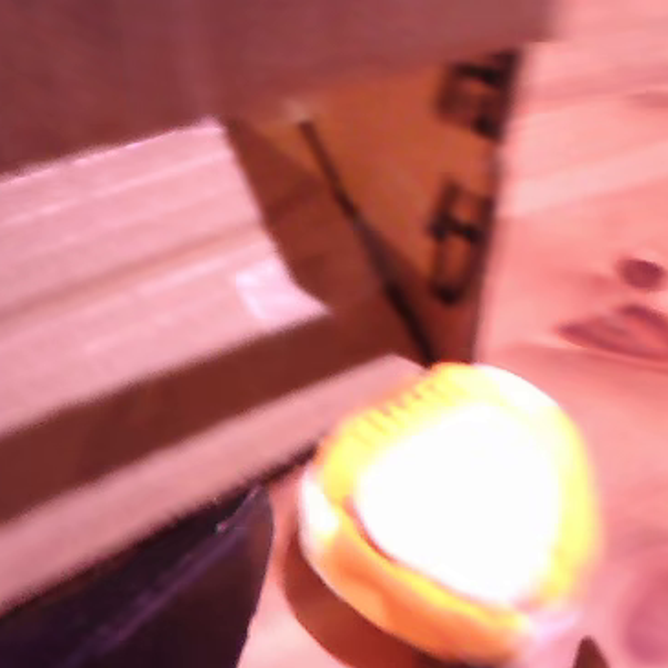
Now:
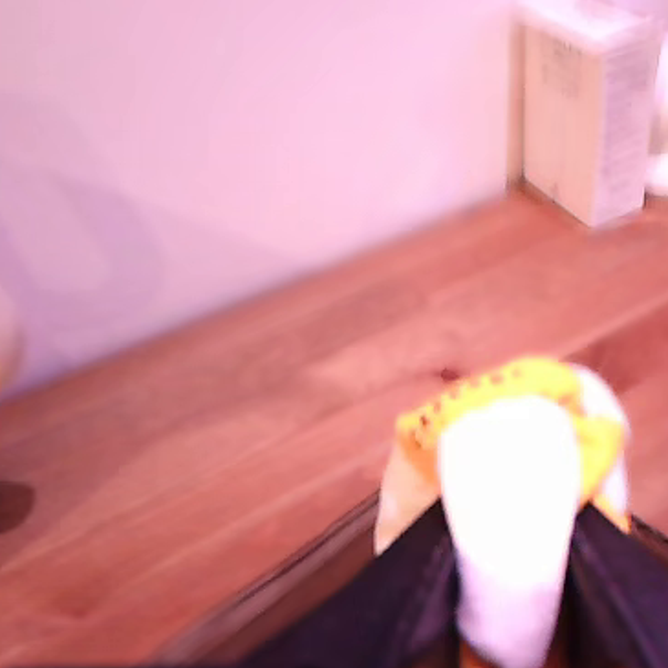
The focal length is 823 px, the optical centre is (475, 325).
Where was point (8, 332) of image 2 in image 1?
out of view
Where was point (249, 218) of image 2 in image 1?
out of view
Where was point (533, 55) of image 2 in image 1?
out of view
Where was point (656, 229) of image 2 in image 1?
out of view
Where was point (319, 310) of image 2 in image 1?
out of view
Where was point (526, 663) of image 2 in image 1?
moved
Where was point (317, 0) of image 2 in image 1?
out of view
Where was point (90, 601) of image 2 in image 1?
out of view
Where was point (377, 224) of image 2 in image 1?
out of view
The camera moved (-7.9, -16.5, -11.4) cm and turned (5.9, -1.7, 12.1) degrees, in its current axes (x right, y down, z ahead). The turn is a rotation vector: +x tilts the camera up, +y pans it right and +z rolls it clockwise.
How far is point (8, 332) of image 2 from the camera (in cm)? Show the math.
Same point in image 1: out of view, so can't triangulate
Depth: about 35.6 cm
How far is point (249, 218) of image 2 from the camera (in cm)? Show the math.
Same point in image 1: out of view, so can't triangulate
Depth: about 55.7 cm
